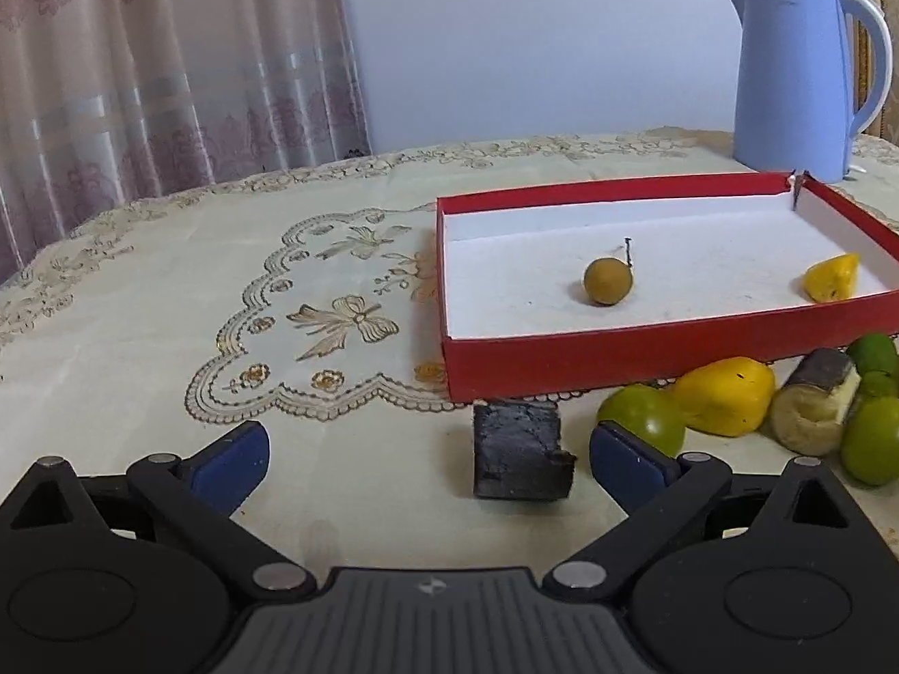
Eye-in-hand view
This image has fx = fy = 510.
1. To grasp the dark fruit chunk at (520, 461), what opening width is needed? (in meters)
Approx. 0.029 m.
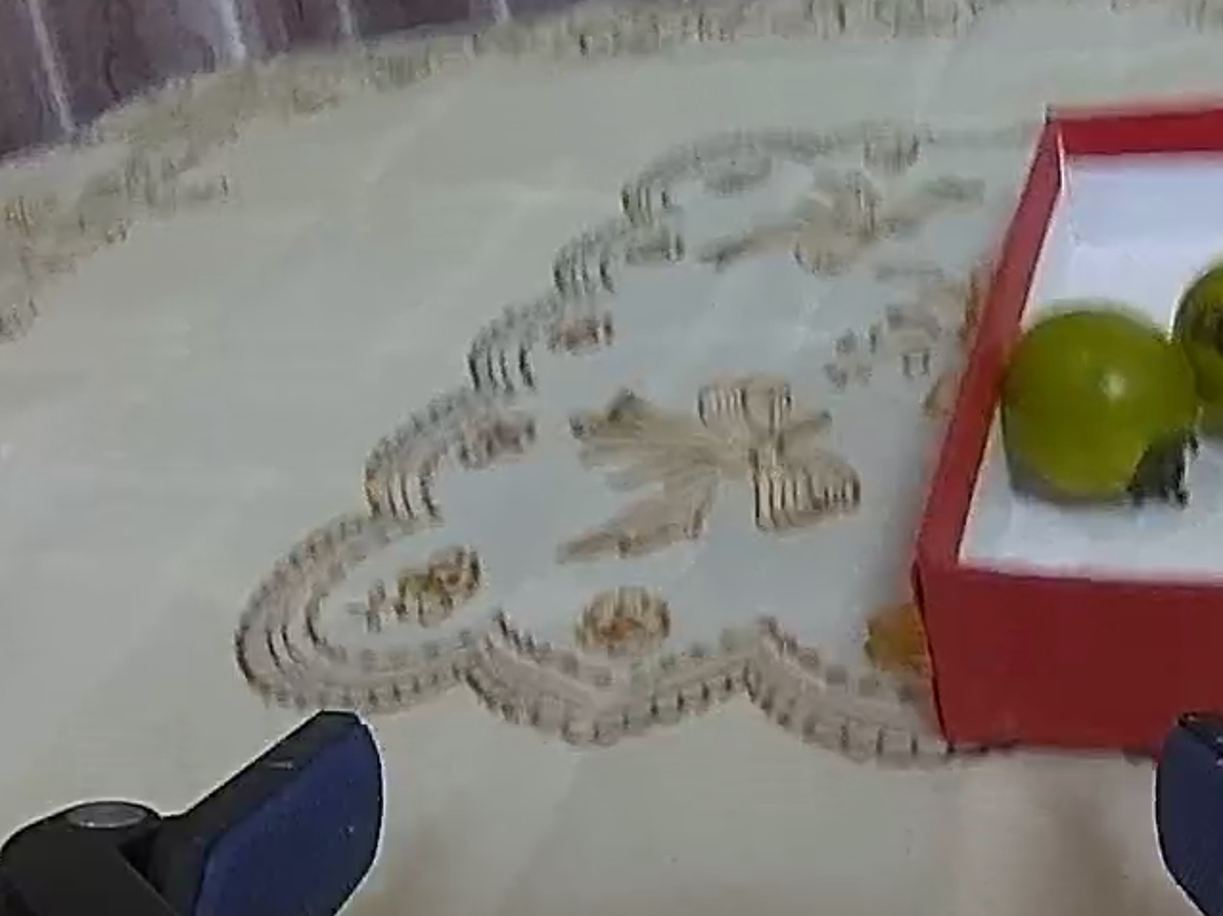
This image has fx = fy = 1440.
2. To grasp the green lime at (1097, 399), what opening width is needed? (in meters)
Approx. 0.035 m.
